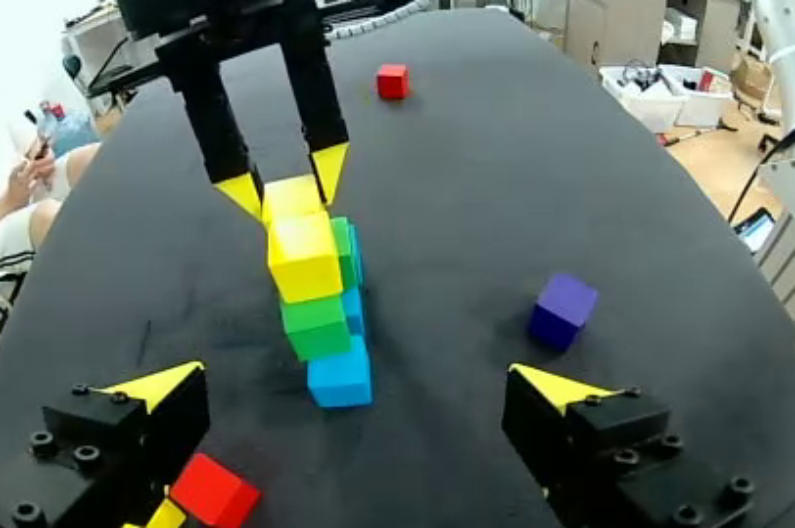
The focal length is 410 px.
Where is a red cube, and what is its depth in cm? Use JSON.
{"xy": [220, 499], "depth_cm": 15.9}
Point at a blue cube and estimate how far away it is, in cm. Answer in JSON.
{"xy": [341, 376], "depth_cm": 20.2}
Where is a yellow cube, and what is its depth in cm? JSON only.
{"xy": [302, 259], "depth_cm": 18.6}
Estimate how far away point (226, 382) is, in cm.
23.8
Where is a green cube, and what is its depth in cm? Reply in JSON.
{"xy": [320, 333], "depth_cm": 19.7}
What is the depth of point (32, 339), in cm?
27.2
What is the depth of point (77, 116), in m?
1.609
